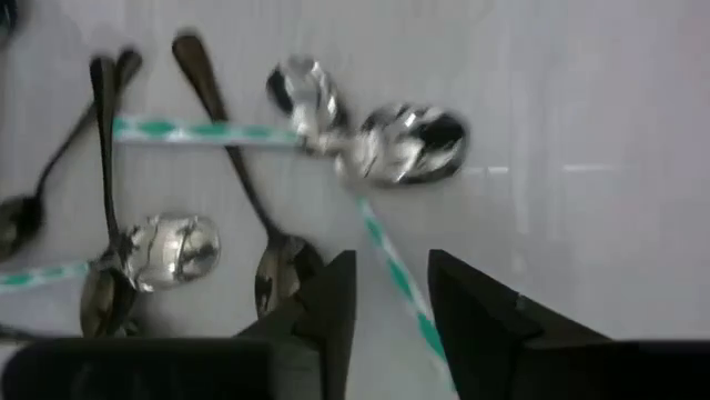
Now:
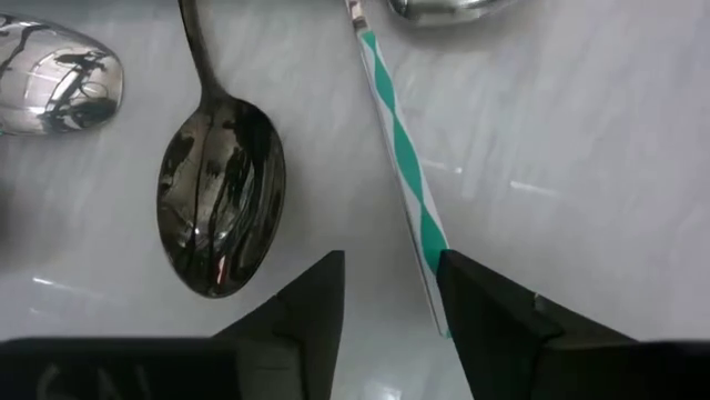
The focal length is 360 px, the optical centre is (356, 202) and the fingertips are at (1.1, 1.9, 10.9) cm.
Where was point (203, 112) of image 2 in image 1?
[272, 254]
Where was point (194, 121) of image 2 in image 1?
[269, 263]
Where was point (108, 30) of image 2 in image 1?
[200, 205]
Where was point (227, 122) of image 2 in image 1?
[289, 260]
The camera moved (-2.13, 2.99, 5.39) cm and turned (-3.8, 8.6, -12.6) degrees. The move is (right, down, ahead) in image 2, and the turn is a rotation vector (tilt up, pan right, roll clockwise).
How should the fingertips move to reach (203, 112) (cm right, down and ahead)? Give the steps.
Match in image 1: (272, 254)
Lens distortion: small
Corrected for the turn = (272, 254) rotated by (3.8, -8.6, 12.6) degrees = (206, 205)
Shift in y = 205 - 112 = 93 px
Pixels from centre = 205 - 202 = 3 px
Depth = (focal length · move down - pixels from centre · move ahead) / shift = (360 · 2.99 - 3 · 5.39) / 93 = (1076.4 - 16.17) / 93 = 1060.23 / 93 = 11.4 cm
Right of the camera = (x - centre x) · depth / focal length = (203 - 356) · 11.4 / 360 = -4.8 cm
Down from the camera = (y - centre y) · depth / focal length = (112 - 202) · 11.4 / 360 = -2.9 cm
Offset = (right, down, depth) - fingertips = (-4.8, -2.9, 11.4) - (1.1, 1.9, 10.9) = (-5.9, -4.8, 0.5) cm
Between the fingers? no
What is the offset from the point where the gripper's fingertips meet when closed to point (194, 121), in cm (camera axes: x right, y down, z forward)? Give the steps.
Match in image 1: (269, 263)
Lens distortion: small
Corrected for the turn = (269, 263) rotated by (3.8, -8.6, 12.6) degrees = (201, 214)
Shift in y = 214 - 121 = 93 px
Pixels from centre = 214 - 202 = 12 px
Depth = (focal length · move down - pixels from centre · move ahead) / shift = (360 · 2.99 - 12 · 5.39) / 93 = (1076.4 - 64.68) / 93 = 1011.72 / 93 = 10.9 cm
Right of the camera = (x - centre x) · depth / focal length = (194 - 356) · 10.9 / 360 = -4.9 cm
Down from the camera = (y - centre y) · depth / focal length = (121 - 202) · 10.9 / 360 = -2.5 cm
Offset = (right, down, depth) - fingertips = (-4.9, -2.5, 10.9) - (1.1, 1.9, 10.9) = (-6.0, -4.4, 0.0) cm
Between the fingers? no
